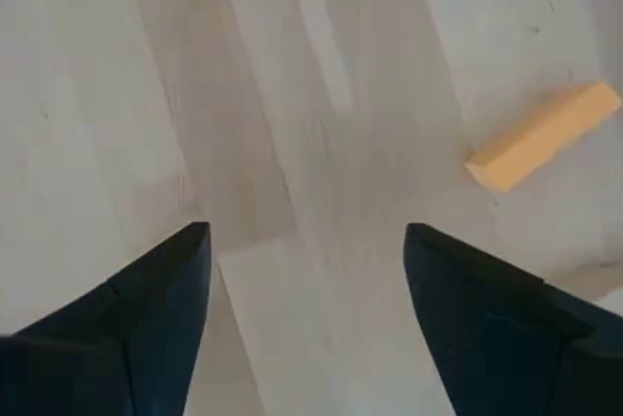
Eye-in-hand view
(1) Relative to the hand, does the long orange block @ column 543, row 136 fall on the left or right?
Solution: right
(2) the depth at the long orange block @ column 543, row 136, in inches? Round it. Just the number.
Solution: 8
